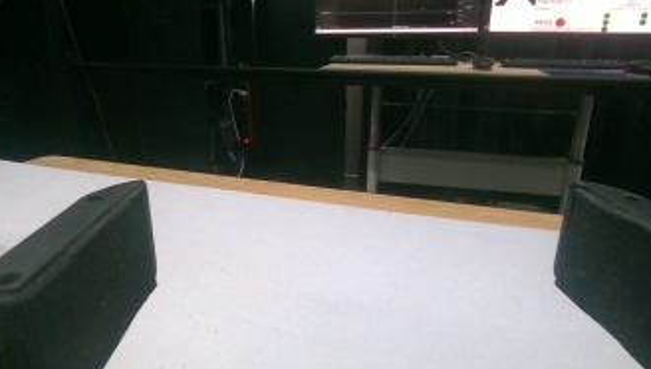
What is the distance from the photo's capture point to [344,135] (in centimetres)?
216.5

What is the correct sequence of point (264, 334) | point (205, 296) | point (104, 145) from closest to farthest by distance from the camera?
point (264, 334) < point (205, 296) < point (104, 145)

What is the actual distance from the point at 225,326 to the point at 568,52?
182.1cm

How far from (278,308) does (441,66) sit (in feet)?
4.610

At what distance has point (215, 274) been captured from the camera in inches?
13.23

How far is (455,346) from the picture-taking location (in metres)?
0.266

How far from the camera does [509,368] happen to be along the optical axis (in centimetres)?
25.0

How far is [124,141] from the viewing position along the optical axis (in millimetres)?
1628

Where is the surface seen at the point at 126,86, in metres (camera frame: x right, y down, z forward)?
(-0.744, -0.367, 1.561)

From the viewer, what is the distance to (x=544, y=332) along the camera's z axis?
0.281 meters

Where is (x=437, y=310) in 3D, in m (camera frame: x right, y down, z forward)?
(0.076, 0.086, 0.300)

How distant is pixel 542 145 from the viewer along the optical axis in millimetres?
1971

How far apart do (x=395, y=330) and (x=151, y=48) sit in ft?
5.594

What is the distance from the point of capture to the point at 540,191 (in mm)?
1800

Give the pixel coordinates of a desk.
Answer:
(501, 70)

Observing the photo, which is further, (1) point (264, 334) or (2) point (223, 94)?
(2) point (223, 94)

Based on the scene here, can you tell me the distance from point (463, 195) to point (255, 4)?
1434 millimetres

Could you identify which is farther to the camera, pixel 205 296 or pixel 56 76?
pixel 56 76
